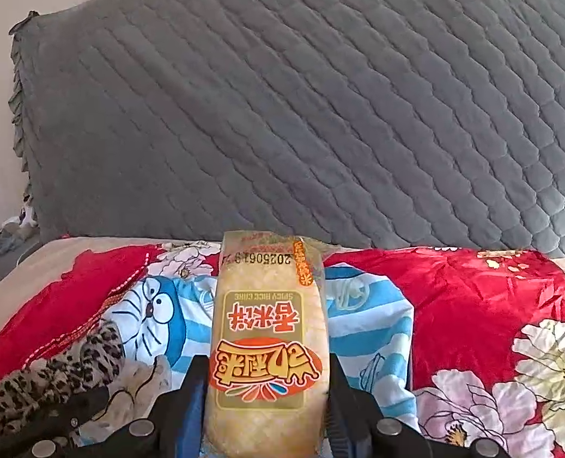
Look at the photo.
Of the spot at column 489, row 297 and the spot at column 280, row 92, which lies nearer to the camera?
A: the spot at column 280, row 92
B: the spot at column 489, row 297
B
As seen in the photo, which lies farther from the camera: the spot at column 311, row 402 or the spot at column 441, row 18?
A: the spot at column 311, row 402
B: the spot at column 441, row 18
B
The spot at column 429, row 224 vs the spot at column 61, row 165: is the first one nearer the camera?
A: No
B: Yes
B
